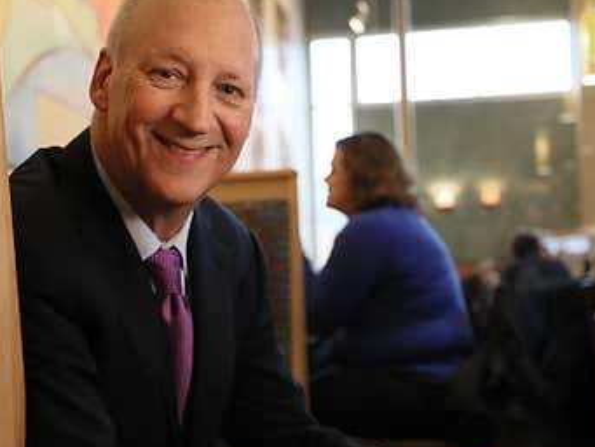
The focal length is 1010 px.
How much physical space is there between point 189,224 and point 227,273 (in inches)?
3.6

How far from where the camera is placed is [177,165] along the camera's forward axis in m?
1.23

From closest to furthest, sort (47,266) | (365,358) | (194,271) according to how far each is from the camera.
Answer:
1. (47,266)
2. (194,271)
3. (365,358)

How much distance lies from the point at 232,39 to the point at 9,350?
47cm

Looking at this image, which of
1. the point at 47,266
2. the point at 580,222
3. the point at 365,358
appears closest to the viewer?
the point at 47,266

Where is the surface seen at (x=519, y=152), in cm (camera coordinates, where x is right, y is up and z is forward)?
(231, 73, 1069)

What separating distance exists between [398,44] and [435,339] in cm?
752

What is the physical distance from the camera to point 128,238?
1.20m

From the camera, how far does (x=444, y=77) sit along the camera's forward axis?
34.8ft

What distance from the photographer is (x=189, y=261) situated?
4.31 ft

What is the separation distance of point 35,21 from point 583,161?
319 inches

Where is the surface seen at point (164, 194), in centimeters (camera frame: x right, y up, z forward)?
(-16, 3, 123)

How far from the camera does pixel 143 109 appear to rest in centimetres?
123

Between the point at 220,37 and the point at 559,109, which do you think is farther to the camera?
the point at 559,109

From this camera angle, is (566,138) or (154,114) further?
(566,138)

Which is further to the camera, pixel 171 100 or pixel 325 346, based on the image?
pixel 325 346

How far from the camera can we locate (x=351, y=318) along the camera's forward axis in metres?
3.09

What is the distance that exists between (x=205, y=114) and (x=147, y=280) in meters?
0.21

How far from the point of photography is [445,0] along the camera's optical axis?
10.5 m

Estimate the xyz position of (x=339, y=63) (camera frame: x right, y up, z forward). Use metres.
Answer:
(0.43, 1.62, 10.45)

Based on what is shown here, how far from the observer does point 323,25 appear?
34.3ft

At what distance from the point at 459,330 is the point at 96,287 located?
7.03 feet

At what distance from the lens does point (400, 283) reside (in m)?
3.11
